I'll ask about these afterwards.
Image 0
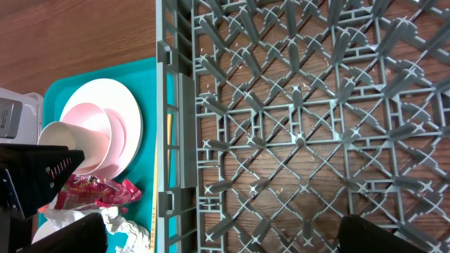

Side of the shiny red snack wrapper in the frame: left.
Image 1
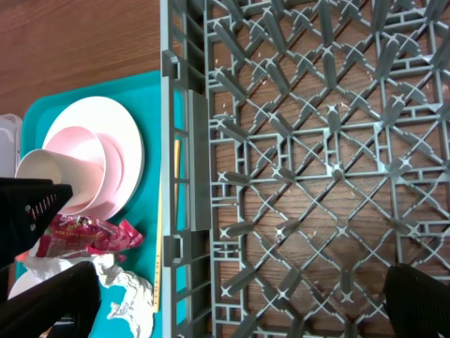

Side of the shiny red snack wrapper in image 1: left.
